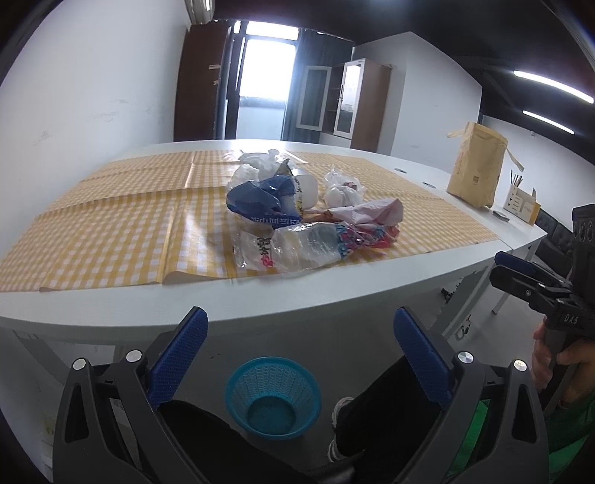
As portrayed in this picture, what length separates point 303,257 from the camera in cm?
25.5

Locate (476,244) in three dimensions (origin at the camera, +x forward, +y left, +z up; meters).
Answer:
(0.406, -0.401, 0.005)

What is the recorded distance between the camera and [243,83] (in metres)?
2.919

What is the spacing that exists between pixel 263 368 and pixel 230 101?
11.784ft

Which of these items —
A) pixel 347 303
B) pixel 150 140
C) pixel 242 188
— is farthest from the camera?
pixel 150 140

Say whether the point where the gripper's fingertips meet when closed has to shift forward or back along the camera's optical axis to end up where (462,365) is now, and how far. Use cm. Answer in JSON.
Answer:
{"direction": "back", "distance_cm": 7.1}

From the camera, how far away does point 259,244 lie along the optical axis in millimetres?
243

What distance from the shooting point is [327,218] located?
324 millimetres

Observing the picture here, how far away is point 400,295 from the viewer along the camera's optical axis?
261 mm

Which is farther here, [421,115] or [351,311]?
[421,115]

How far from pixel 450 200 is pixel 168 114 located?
2.307 metres

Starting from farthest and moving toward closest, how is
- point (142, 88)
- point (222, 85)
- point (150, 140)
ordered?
point (222, 85) → point (150, 140) → point (142, 88)

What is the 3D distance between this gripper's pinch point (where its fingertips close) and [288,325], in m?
0.091

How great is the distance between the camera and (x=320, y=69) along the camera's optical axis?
2.697 metres

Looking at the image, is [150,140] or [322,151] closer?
[322,151]

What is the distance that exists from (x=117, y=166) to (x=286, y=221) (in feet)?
2.472

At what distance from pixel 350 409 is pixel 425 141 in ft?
10.089

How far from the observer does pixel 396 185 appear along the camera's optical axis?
713mm

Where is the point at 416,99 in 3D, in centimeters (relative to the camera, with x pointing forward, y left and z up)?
(211.1, -142.6, 180.7)

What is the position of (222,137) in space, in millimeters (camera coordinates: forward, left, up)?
(3156, 1222, 1709)

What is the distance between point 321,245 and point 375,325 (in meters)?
1.017

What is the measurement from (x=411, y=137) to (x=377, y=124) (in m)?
0.459

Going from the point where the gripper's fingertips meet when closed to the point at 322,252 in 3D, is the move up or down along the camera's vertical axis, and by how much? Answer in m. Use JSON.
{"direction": "up", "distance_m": 0.028}

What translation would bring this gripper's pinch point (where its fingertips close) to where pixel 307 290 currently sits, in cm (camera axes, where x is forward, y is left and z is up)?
(10.0, -0.7, -0.9)

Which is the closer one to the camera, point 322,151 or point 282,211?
point 282,211

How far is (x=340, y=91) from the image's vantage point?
258.8 cm

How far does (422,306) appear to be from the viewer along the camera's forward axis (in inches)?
49.95
